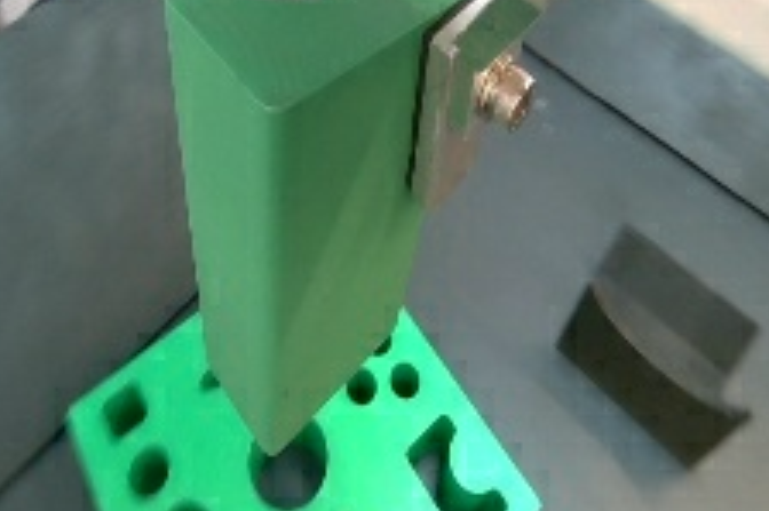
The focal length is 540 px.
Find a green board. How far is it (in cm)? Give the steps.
Position in the image: (396, 505)
Edges: (95, 491), (527, 484)
Size in pixels = √((527 - 95)² + (491 - 484)²) = 432 px
Actual size ≈ 28.1 cm
Depth = focal length · actual size / size in pixels = 540 · 28.1 / 432 = 35.1 cm
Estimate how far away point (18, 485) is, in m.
0.39
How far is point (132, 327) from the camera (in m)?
0.43
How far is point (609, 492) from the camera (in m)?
0.40
